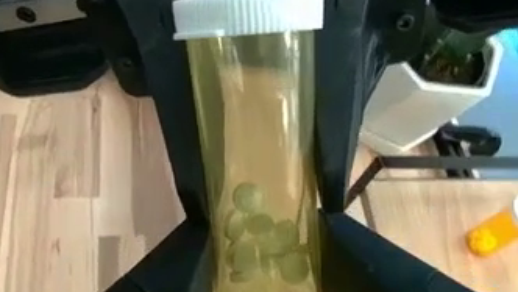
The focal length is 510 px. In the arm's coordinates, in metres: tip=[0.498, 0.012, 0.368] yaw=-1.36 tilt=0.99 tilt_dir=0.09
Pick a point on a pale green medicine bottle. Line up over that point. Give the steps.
Pale green medicine bottle: at (245, 28)
Spot straight below the gripper: (271, 229)
Offset right in the image ~ -0.013 m
Offset up in the image ~ 0.020 m
Image right, in the arm's axes = (cos(yaw), sin(yaw)) = (cos(-1.36), sin(-1.36)) = (0.209, -0.978)
Image up, in the arm's axes = (-sin(yaw), cos(yaw)) = (0.978, 0.209)
Move = offset right * image right + offset up * image up = -0.013 * (0.209, -0.978) + 0.020 * (0.978, 0.209) = (0.017, 0.017) m
New position = tip + move = (0.498, 0.012) + (0.017, 0.017) = (0.515, 0.029) m
Distance to move = sqrt(0.017**2 + 0.017**2) = 0.024 m
Already lined up (within 0.02 m)? 0.024 >= 0.02, so no
